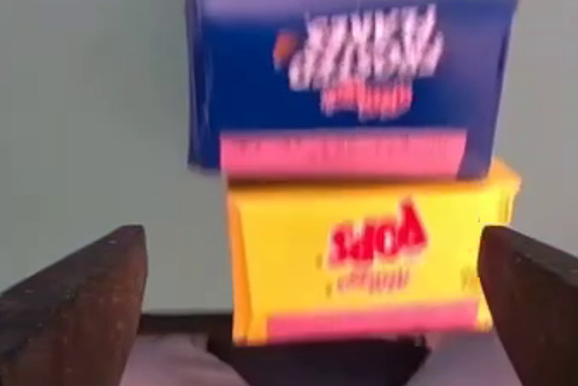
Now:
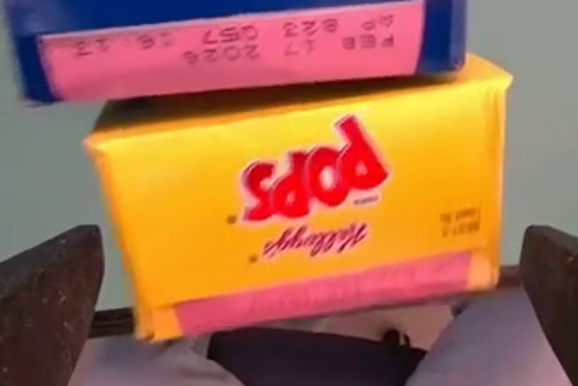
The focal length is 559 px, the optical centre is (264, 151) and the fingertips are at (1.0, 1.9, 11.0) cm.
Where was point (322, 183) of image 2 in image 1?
[384, 243]
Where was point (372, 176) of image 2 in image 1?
[418, 241]
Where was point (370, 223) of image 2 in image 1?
[412, 274]
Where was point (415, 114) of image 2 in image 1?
[452, 202]
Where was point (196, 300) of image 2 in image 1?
[285, 316]
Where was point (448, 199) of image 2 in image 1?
[467, 262]
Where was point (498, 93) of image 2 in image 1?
[509, 193]
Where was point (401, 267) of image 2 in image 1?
[430, 307]
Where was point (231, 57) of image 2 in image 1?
[338, 157]
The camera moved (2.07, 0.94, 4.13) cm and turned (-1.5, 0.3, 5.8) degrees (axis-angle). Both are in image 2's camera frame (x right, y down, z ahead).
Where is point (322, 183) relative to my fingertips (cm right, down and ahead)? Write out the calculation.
Match in image 1: (384, 243)
Lens distortion: small
Without the rotation = (384, 243) rotated by (1.5, -0.3, -5.8) degrees = (388, 216)
Disparity in x = 388 - 322 = 66 px
Pixels from centre = 388 - 264 = 124 px
Depth = (focal length * move right - pixels from centre * move ahead) / disparity = (559 * 2.07 - 124 * 4.13) / 66 = (1157.13 - 512.12) / 66 = 645.01 / 66 = 9.8 cm
Right of the camera = (x - centre x) * depth / focal length = (322 - 264) * 9.8 / 559 = 1.0 cm
Down from the camera = (y - centre y) * depth / focal length = (183 - 151) * 9.8 / 559 = 0.6 cm
From the fingertips = (right, down, depth) - fingertips = (1.0, 0.6, 9.8) - (1.0, 1.9, 11.0) = (0.0, -1.3, -1.2) cm
Between the fingers? maybe
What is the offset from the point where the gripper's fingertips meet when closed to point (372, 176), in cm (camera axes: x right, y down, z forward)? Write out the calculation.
Match in image 1: (418, 241)
Lens distortion: small
Without the rotation = (418, 241) rotated by (1.5, -0.3, -5.8) degrees = (422, 210)
Disparity in x = 422 - 372 = 50 px
Pixels from centre = 422 - 264 = 158 px
Depth = (focal length * move right - pixels from centre * move ahead) / disparity = (559 * 2.07 - 158 * 4.13) / 50 = (1157.13 - 652.54) / 50 = 504.59 / 50 = 10.1 cm
Right of the camera = (x - centre x) * depth / focal length = (372 - 264) * 10.1 / 559 = 2.0 cm
Down from the camera = (y - centre y) * depth / focal length = (176 - 151) * 10.1 / 559 = 0.5 cm
From the fingertips = (right, down, depth) - fingertips = (2.0, 0.5, 10.1) - (1.0, 1.9, 11.0) = (1.0, -1.4, -0.9) cm
Between the fingers? maybe
